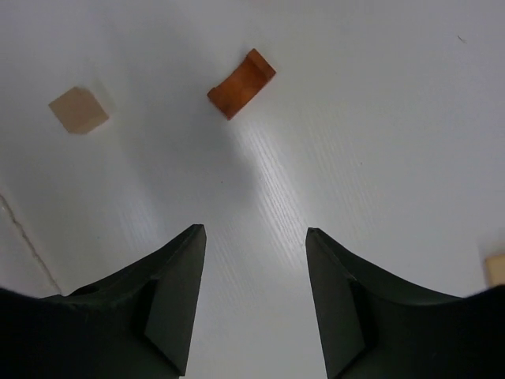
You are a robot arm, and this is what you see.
**Question:** Does the small tan cube at (x=76, y=108) measure less than 7.4 cm from side to side? (Y/N)
**Answer:** Y

**Question:** What depth would a depth sensor at the camera report for the small tan cube at (x=76, y=108), in centimetres? Leave out the unit.
**Answer:** 26.7

